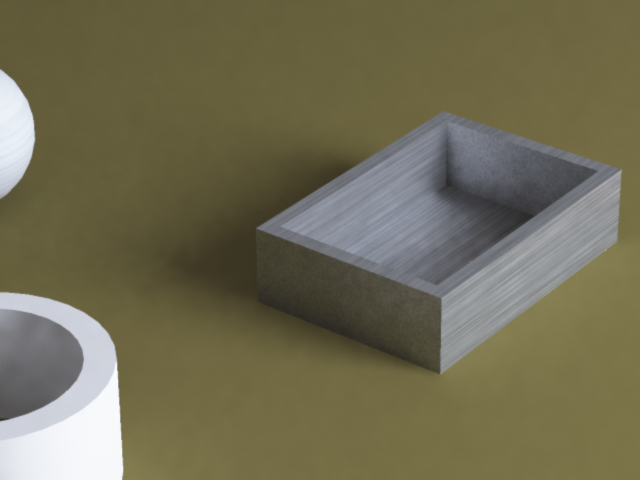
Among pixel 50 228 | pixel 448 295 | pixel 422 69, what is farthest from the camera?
pixel 422 69

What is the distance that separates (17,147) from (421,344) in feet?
0.669

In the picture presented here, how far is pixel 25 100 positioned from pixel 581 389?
0.906 feet

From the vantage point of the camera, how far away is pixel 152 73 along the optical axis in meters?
1.165

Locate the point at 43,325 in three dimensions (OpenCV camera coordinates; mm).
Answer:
(-100, 31, 882)

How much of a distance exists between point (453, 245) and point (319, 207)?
0.065 meters

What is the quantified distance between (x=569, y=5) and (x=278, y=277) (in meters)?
0.327

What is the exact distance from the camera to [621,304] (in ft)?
3.205

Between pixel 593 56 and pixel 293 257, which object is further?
pixel 593 56

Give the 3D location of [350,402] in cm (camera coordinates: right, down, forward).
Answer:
(1.1, 6.1, 91.7)

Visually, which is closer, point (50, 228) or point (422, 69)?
point (50, 228)

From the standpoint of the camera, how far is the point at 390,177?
1.021 metres

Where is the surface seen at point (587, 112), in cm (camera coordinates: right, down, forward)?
(12.3, -5.9, 112.6)

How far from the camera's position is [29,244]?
102.3 centimetres

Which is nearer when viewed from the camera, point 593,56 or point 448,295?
point 448,295

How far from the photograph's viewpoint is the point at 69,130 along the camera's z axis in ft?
3.654

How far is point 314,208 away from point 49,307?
0.140 m

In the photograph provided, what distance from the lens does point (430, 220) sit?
1.032 meters

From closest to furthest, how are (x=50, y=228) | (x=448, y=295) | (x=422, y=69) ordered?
1. (x=448, y=295)
2. (x=50, y=228)
3. (x=422, y=69)

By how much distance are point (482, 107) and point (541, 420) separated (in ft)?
0.852

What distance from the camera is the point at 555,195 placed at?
102.3 cm

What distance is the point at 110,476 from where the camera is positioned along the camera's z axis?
0.857 m

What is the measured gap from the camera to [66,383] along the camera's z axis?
0.886m
